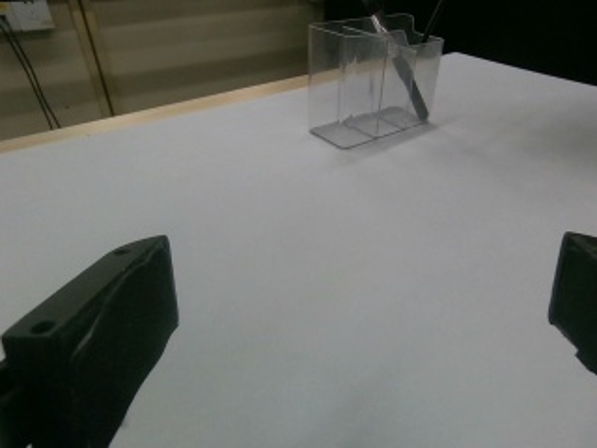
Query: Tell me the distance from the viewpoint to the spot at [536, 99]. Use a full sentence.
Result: The camera sees the spot at [536, 99] at a depth of 0.497 meters.
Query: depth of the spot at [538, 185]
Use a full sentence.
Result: The camera sees the spot at [538, 185] at a depth of 0.326 meters.
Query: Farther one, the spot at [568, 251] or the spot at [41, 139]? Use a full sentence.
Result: Checking the spot at [568, 251] against the spot at [41, 139], the farther from the camera turns out to be the spot at [41, 139].
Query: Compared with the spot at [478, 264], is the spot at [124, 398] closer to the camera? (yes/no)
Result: yes
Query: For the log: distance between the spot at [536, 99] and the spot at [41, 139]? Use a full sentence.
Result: The direct distance between the spot at [536, 99] and the spot at [41, 139] works out to 0.589 meters.
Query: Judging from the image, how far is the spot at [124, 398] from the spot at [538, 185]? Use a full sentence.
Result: The straight-line distance between the spot at [124, 398] and the spot at [538, 185] is 0.349 meters.
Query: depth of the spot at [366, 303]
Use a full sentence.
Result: The spot at [366, 303] has a depth from the camera of 0.223 meters.
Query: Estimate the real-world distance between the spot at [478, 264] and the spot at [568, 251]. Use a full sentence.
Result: A straight line from the spot at [478, 264] to the spot at [568, 251] would be 0.176 meters long.
